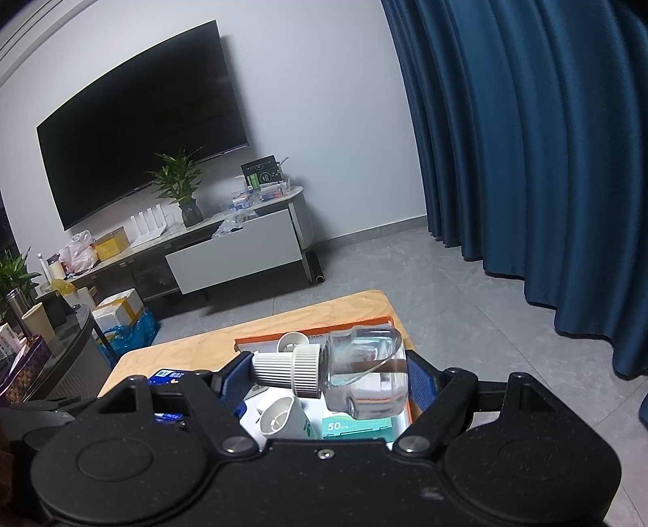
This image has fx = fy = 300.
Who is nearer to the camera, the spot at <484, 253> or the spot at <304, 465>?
The spot at <304, 465>.
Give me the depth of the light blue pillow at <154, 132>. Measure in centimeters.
No light blue pillow visible.
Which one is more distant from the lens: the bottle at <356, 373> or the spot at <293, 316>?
The spot at <293, 316>.
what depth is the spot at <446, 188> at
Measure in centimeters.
About 132.3 cm.
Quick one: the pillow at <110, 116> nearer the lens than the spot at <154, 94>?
Not in view.
